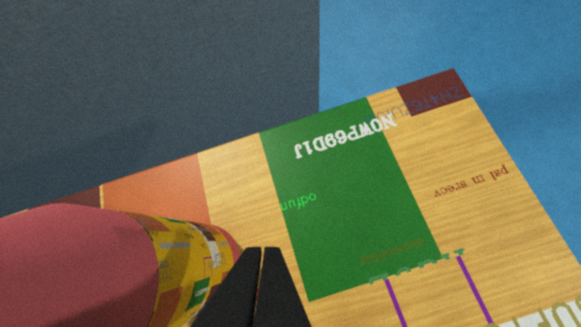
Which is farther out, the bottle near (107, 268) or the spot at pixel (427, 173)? the spot at pixel (427, 173)
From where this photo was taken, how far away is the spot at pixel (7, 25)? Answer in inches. roughly 15.1 inches
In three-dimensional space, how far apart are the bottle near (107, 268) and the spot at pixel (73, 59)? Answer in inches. roughly 22.8 inches
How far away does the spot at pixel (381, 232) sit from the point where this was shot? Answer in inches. roughly 6.5 inches
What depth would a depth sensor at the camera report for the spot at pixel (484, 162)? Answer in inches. roughly 6.8 inches
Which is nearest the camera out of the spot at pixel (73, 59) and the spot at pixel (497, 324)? the spot at pixel (497, 324)
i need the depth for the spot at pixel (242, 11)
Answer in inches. roughly 18.8 inches
